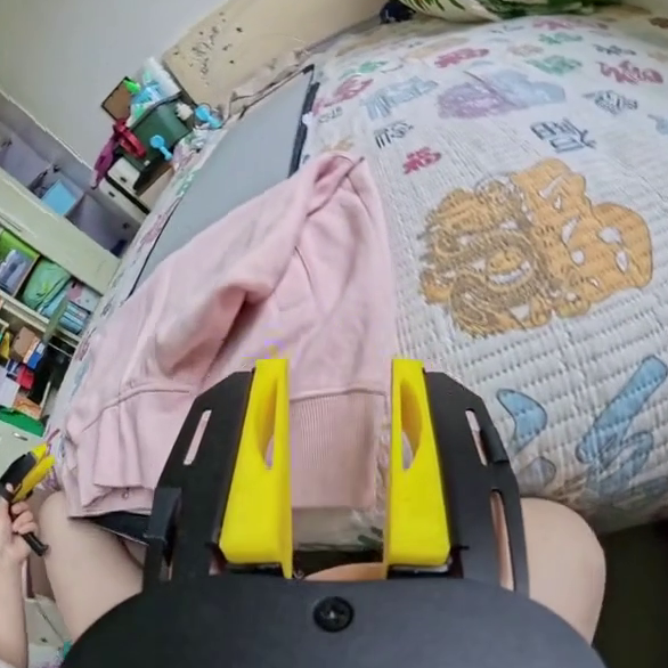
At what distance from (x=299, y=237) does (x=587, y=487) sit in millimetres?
491

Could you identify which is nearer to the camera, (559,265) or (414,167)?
(559,265)

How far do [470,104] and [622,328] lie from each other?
568mm

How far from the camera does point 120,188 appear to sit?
2868 mm

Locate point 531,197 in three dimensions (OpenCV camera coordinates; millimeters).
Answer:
(245, -178, 348)

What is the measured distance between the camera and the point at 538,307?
0.275 m

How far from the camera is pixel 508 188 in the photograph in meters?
0.374

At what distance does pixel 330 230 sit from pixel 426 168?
19.3 centimetres

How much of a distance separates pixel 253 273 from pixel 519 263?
1.058ft

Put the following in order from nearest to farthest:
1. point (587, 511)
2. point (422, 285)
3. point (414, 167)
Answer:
1. point (587, 511)
2. point (422, 285)
3. point (414, 167)

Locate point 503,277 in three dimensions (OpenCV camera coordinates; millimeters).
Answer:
(176, -63, 312)

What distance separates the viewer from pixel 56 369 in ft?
9.404

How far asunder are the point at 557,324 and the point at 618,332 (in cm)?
5.9

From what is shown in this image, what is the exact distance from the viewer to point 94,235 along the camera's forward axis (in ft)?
11.987

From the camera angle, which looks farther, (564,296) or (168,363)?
(168,363)

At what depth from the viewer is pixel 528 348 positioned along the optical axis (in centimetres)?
26.2

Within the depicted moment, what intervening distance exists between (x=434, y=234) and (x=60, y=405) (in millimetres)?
1397

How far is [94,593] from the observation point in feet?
1.461

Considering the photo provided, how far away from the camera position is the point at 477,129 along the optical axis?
0.484m

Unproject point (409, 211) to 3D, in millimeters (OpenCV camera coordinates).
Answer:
(107, -177, 445)

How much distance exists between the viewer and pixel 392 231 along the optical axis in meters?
0.439

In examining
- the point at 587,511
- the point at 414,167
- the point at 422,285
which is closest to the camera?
the point at 587,511
